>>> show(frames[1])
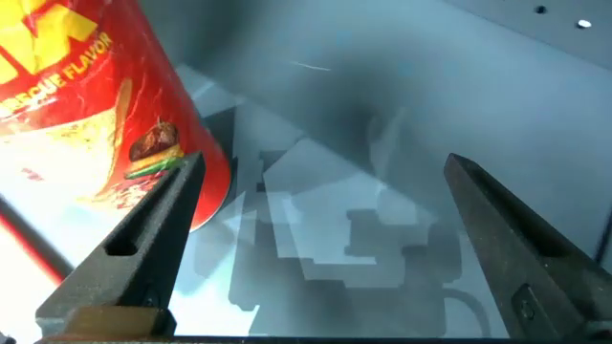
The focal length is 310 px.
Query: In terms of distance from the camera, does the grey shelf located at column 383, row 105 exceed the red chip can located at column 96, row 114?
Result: yes
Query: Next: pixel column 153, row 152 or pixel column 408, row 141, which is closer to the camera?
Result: pixel column 153, row 152
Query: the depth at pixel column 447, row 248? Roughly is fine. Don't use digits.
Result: seventeen centimetres
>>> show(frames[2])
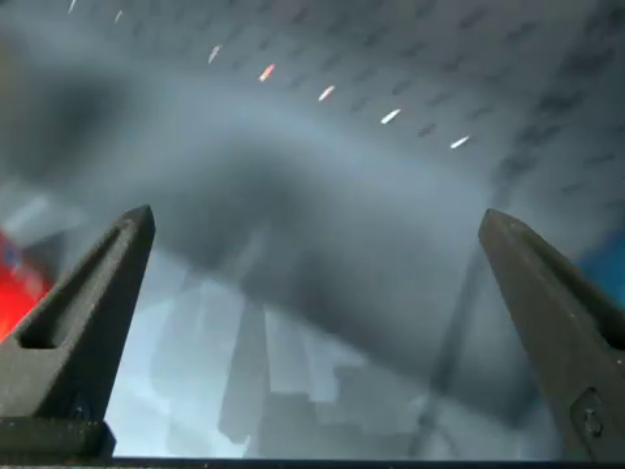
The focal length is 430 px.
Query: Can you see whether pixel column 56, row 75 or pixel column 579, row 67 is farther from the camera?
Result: pixel column 56, row 75
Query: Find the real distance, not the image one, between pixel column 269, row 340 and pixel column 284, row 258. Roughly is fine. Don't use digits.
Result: five centimetres
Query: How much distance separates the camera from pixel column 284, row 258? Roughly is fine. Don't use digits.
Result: twenty-five centimetres
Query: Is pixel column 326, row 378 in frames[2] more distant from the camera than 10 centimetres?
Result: yes
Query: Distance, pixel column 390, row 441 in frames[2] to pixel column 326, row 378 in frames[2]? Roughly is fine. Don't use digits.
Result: four centimetres
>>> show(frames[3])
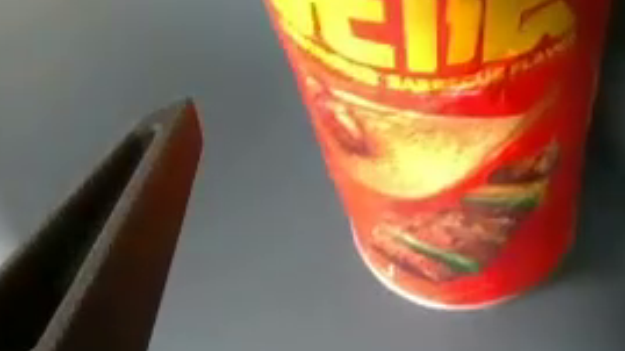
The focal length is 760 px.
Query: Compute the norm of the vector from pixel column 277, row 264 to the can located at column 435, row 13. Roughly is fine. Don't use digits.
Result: fourteen centimetres
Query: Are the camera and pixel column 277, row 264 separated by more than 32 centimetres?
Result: no
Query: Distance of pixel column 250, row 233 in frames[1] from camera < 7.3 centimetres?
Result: no
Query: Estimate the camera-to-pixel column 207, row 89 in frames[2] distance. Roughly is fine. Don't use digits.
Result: thirty-three centimetres
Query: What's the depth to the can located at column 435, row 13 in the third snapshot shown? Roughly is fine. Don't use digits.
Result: eleven centimetres
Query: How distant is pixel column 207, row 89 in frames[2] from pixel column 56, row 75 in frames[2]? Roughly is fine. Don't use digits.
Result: fourteen centimetres
